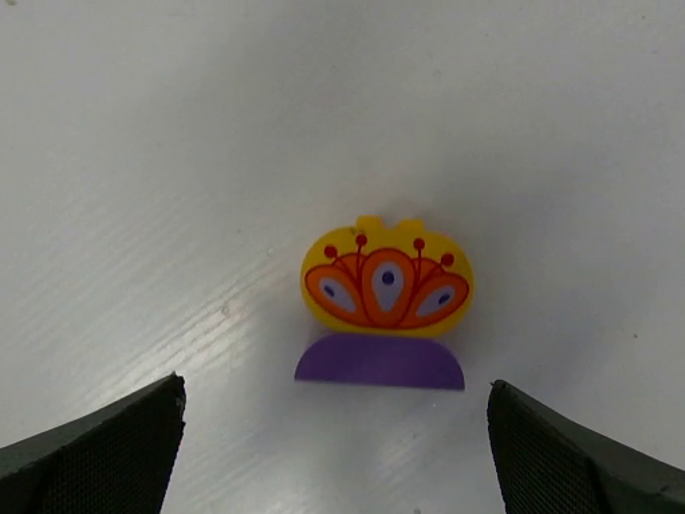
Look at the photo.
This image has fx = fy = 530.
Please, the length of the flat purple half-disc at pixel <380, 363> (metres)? 0.058 m.
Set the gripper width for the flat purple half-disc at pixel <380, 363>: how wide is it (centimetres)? 1.8 cm.
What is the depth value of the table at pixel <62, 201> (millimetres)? 215 mm.
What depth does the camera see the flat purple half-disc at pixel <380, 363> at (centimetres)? 19.3 cm.
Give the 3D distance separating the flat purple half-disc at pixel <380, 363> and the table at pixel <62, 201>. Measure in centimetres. 14.7 cm.
